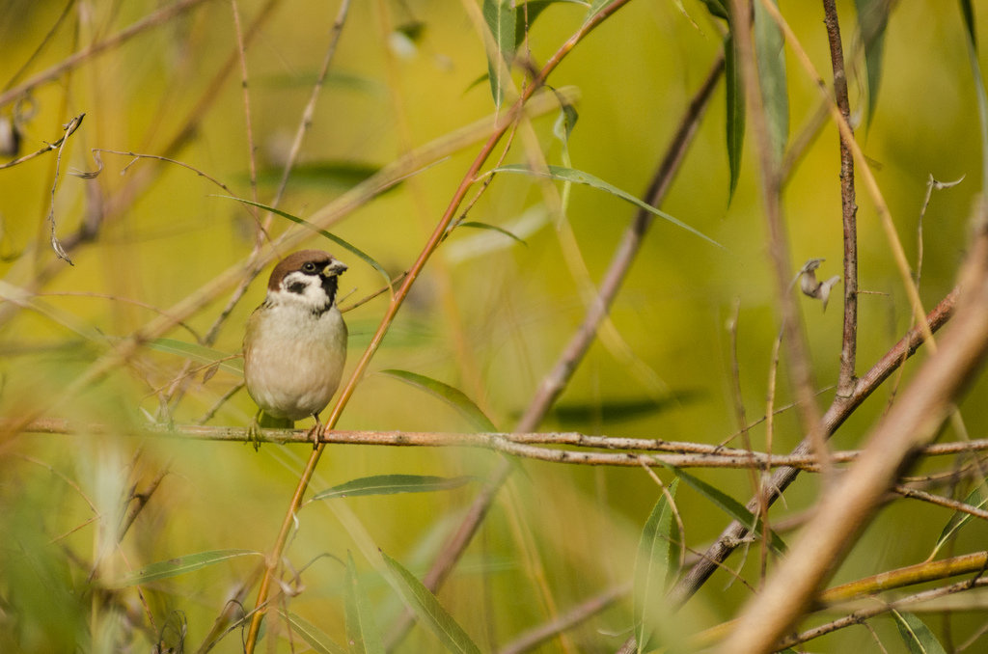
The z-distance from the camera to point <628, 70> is 61 cm.
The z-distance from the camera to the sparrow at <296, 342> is 53 cm.
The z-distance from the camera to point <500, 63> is 34 cm.
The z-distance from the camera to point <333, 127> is 63 cm.
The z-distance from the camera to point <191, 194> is 63 cm.
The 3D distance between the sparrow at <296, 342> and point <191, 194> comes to 14 cm.
